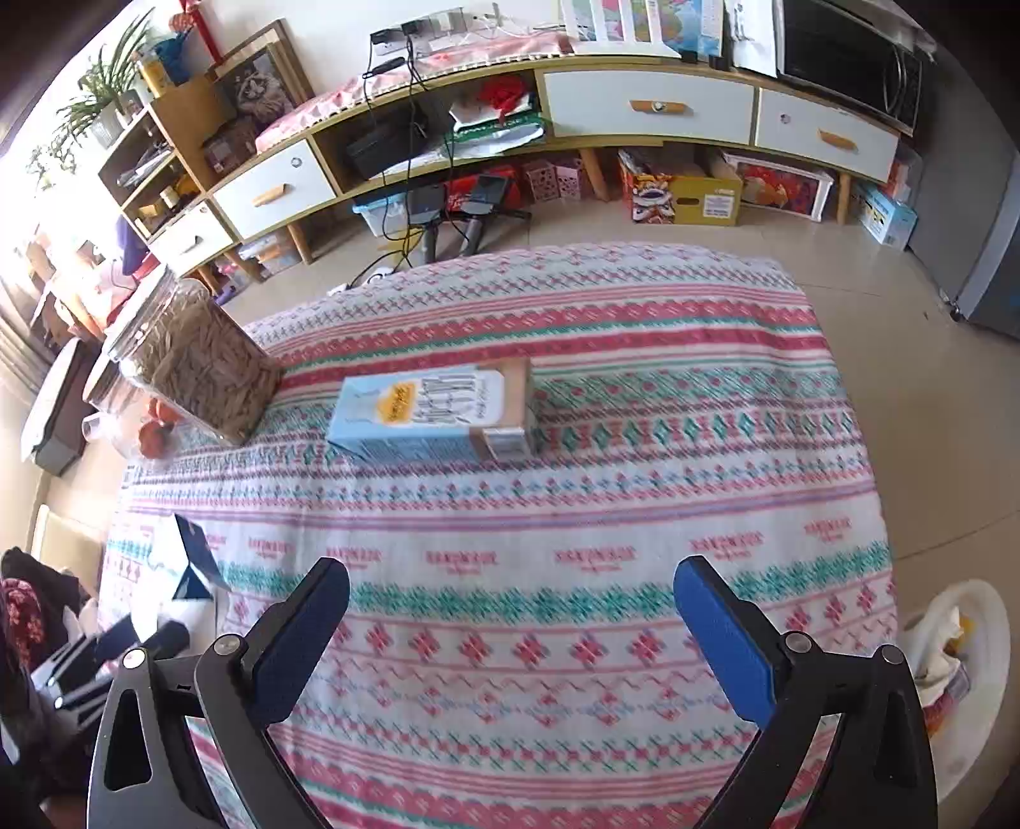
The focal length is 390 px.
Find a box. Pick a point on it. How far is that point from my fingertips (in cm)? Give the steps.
Where the fingertips would meet: at (515, 557), depth ≈ 12.9 cm
Box: at (458, 412), depth ≈ 20.3 cm
Ahead = object depth − fingertip depth = 20.3 − 12.9 = 7.4 cm
Right of the fingertips ≈ -2.9 cm
Down from the fingertips ≈ -5.5 cm
Straight-line distance = √(ahead² + right² + down²) = √(7.4² + (-2.9)² + (-5.5)²) = 9.7 cm
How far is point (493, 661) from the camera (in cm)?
17.8
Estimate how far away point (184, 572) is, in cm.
13.6
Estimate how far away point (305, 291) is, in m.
0.96
